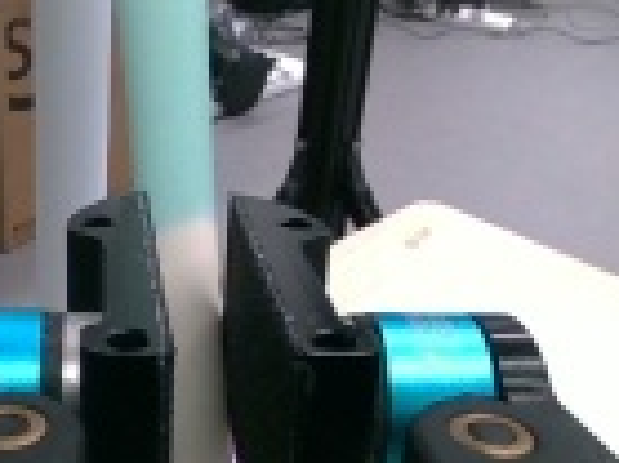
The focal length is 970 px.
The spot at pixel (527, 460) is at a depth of 0.07 m.
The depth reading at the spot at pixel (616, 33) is 3.96 m.
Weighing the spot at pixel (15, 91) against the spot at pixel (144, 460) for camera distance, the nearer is the spot at pixel (144, 460).
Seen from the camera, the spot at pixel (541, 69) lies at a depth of 3.51 m.
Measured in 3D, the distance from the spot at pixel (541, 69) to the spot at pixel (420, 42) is 0.43 m.
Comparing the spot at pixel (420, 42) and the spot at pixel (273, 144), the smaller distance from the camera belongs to the spot at pixel (273, 144).
